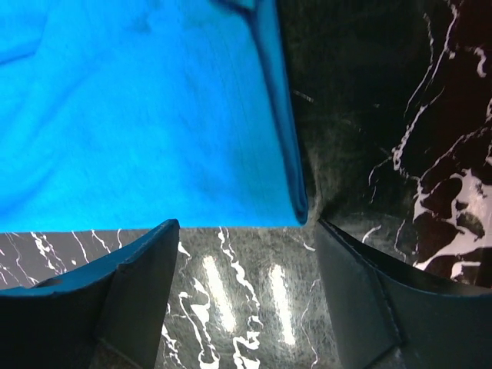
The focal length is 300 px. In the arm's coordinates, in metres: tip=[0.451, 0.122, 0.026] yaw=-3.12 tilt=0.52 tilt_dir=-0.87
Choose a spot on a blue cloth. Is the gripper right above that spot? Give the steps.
Blue cloth: at (146, 111)
Going straight down, the gripper lands at: (251, 217)
Gap right in the image ≈ -0.057 m
Gap up in the image ≈ 0.051 m
Image right, in the arm's axes = (cos(yaw), sin(yaw)) = (cos(-3.12), sin(-3.12)) = (-1.000, -0.022)
Image up, in the arm's axes = (-sin(yaw), cos(yaw)) = (0.022, -1.000)
Move = gap right × image right + gap up × image up = -0.057 × (-1.000, -0.022) + 0.051 × (0.022, -1.000) = (0.058, -0.050) m
Target = tip + move = (0.451, 0.122) + (0.058, -0.050) = (0.509, 0.072) m
Length of the move = √(0.058² + (-0.050)²) = 0.077 m
Lined up (within 0.02 m)? 0.077 ≥ 0.02, so no
